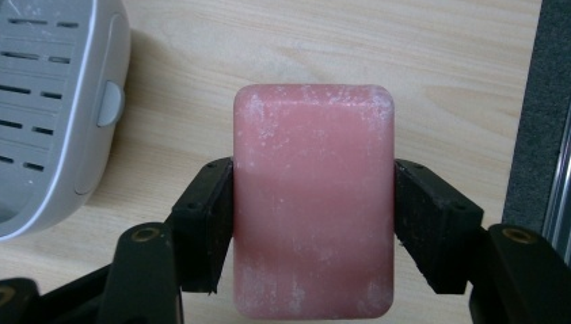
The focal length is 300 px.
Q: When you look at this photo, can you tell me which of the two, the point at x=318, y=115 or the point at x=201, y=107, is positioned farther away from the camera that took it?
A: The point at x=201, y=107.
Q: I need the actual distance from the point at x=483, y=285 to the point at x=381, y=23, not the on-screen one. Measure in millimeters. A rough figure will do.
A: 152 millimeters.
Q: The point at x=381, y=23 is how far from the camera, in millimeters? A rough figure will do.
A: 171 millimeters.
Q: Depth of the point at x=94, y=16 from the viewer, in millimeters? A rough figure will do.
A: 118 millimeters.
